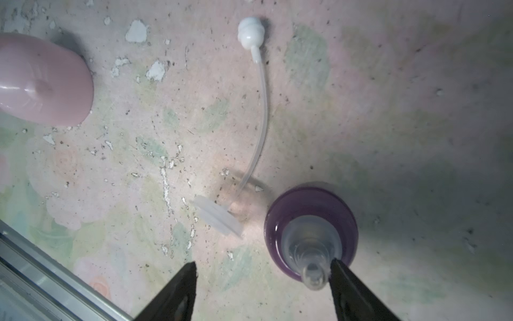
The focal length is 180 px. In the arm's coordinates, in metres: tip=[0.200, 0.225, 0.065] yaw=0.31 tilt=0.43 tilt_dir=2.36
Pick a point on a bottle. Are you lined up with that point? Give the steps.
Bottle: at (45, 75)
Spot straight below the gripper: (270, 235)
Offset right in the picture: about -0.174 m
Offset up in the picture: about 0.111 m
Picture right, in the arm's axes = (cos(yaw), sin(yaw)) = (cos(0.31), sin(0.31)) = (0.952, 0.305)
Picture up, in the arm's axes = (-sin(yaw), cos(yaw)) = (-0.305, 0.952)
Move = offset right * picture right + offset up * picture up = -0.174 * (0.952, 0.305) + 0.111 * (-0.305, 0.952) = (-0.200, 0.053) m
Target = tip + move = (0.200, 0.225) + (-0.200, 0.053) = (0.000, 0.278) m
Length of the move = sqrt((-0.200)^2 + 0.053^2) = 0.207 m
Lined up (within 0.02 m)? 0.207 >= 0.02, so no
